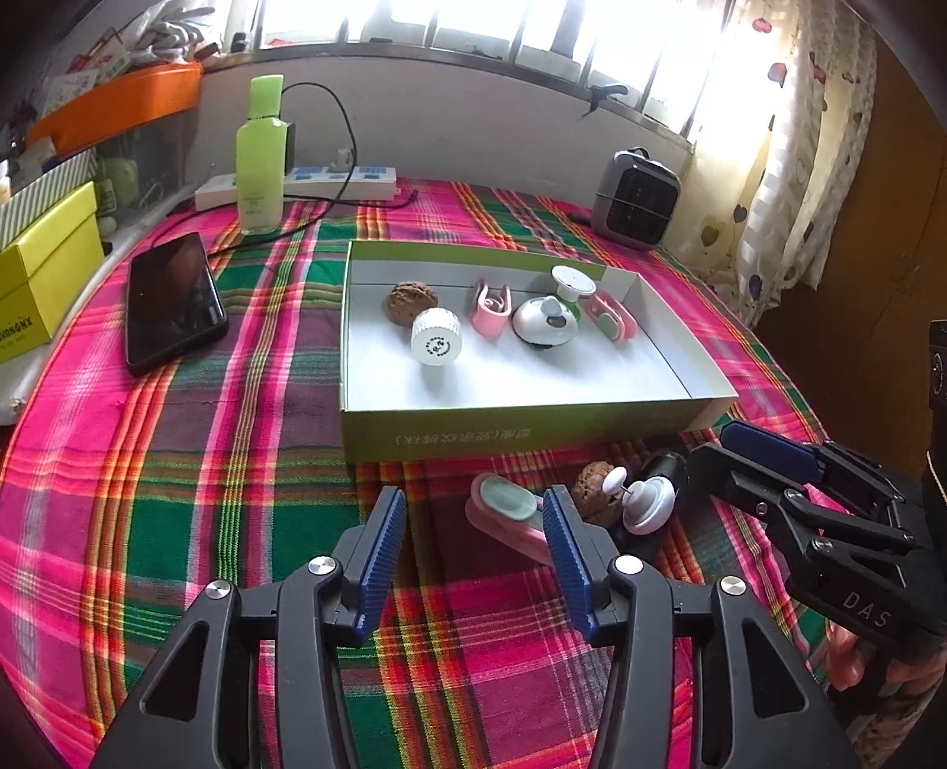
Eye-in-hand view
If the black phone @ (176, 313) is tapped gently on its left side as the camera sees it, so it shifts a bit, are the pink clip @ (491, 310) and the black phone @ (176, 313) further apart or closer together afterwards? closer together
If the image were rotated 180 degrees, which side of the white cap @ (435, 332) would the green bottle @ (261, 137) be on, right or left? right
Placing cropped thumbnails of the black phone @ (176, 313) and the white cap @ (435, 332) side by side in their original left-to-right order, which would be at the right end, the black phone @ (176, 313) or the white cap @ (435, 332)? the white cap
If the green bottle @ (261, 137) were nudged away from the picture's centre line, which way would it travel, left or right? left
